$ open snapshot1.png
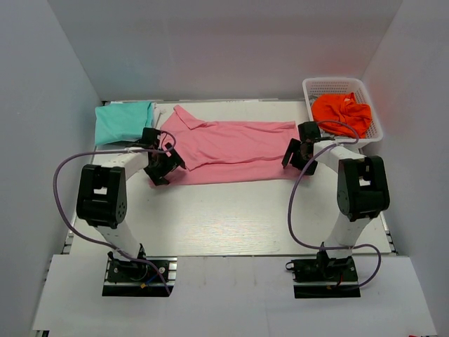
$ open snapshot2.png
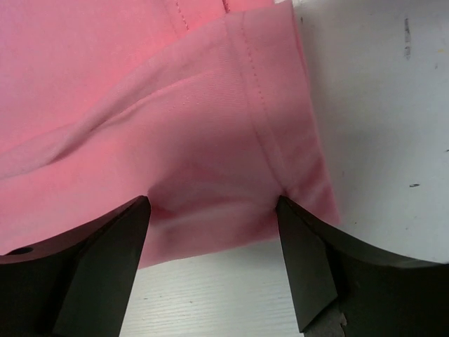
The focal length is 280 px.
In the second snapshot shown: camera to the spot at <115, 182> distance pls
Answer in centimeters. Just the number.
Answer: 15.6
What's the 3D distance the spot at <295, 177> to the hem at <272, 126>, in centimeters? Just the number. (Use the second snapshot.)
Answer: 2.9
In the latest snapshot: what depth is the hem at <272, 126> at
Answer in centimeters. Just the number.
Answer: 12.9
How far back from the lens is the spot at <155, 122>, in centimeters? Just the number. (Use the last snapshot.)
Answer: 13.7
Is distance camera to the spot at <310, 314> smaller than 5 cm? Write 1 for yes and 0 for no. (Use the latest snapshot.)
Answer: 0
